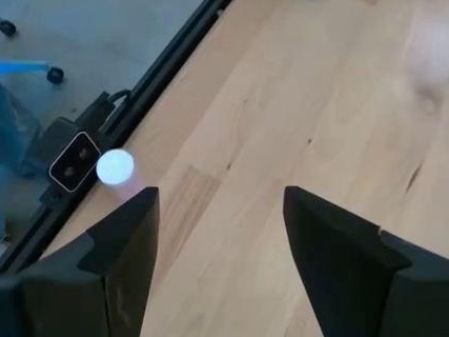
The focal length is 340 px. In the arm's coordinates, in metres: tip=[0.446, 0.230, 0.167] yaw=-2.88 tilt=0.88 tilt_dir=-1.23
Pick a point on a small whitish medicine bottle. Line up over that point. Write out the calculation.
Small whitish medicine bottle: at (116, 164)
Going straight down, the gripper lands at: (228, 284)
Gap right in the image ~ -0.075 m
Gap up in the image ~ 0.070 m
Image right, in the arm's axes = (cos(yaw), sin(yaw)) = (cos(-2.88), sin(-2.88)) = (-0.966, -0.259)
Image up, in the arm's axes = (-sin(yaw), cos(yaw)) = (0.259, -0.966)
Move = gap right * image right + gap up * image up = -0.075 * (-0.966, -0.259) + 0.070 * (0.259, -0.966) = (0.091, -0.048) m
Goal = tip + move = (0.446, 0.230) + (0.091, -0.048) = (0.537, 0.182) m
Distance to move = sqrt(0.091**2 + (-0.048)**2) = 0.103 m
Lined up to begin with (within 0.02 m)? 0.103 >= 0.02, so no
